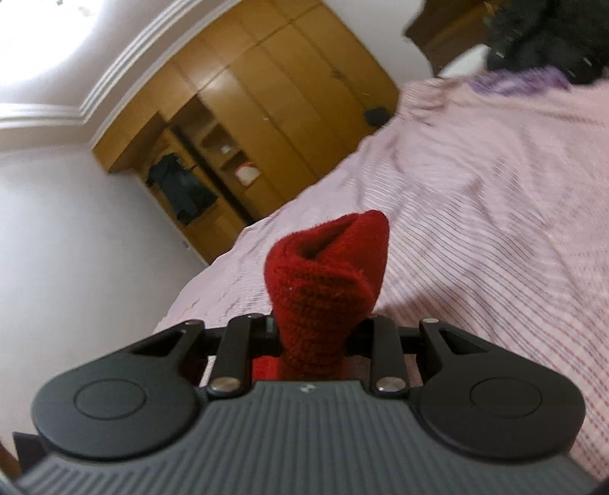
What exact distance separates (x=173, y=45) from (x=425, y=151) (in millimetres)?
2965

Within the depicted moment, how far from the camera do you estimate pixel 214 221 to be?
3281mm

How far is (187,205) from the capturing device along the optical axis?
2952 mm

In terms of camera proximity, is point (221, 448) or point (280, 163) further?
point (280, 163)

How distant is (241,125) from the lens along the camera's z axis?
2586mm

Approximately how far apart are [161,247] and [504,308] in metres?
3.38

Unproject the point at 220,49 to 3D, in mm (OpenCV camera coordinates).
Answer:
(-890, -1890, 2343)

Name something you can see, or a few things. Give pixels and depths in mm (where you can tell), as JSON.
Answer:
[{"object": "bedspread", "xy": [495, 229], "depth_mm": 252}, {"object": "white wall", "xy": [76, 248], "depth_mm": 1864}, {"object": "red garment", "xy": [324, 278]}, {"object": "wooden wardrobe", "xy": [267, 114], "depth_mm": 2551}]

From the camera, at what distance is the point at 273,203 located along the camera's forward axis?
2911mm

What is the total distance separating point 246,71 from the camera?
7.937ft

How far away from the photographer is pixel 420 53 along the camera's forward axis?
1.67 metres

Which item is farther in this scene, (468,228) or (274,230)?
(274,230)

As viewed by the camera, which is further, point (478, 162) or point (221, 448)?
point (478, 162)

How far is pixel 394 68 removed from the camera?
7.332 feet

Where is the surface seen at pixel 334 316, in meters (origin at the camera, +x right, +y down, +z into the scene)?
(0.009, 0.028, 0.094)

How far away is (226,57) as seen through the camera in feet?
7.78

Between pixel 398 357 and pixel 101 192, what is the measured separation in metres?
3.39

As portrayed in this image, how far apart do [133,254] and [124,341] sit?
0.99 m
